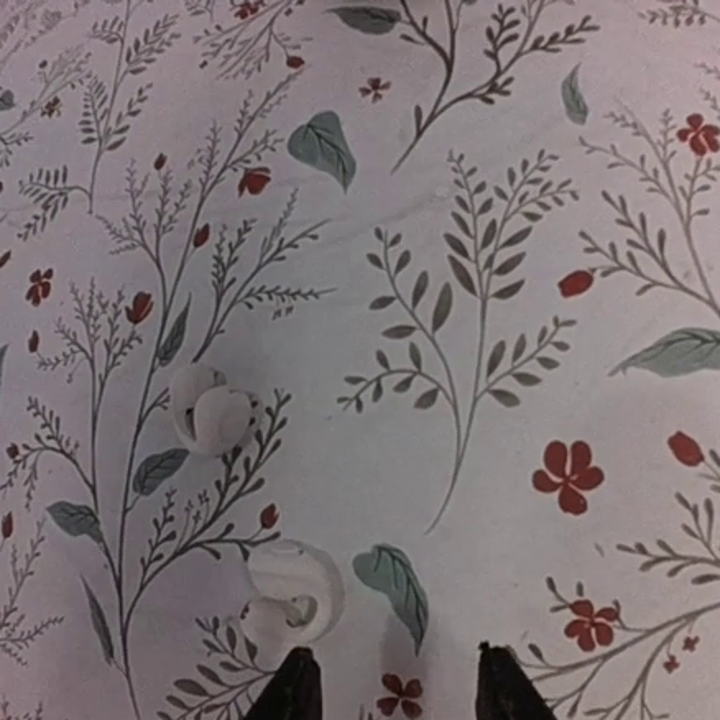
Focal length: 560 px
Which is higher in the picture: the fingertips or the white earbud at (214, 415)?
the white earbud at (214, 415)
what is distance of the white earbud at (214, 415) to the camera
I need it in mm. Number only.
141
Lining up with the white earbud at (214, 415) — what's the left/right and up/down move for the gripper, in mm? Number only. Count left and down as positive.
48, -20
